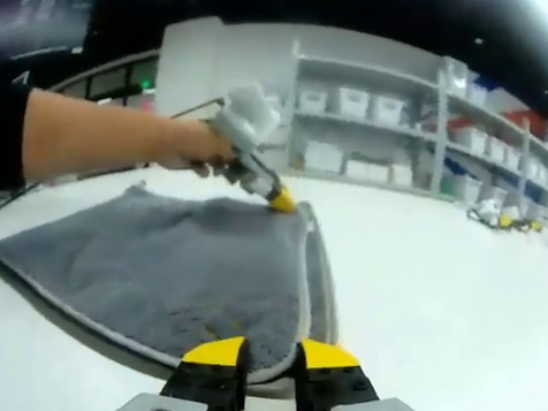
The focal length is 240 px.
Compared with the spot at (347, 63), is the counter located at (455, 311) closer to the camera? yep
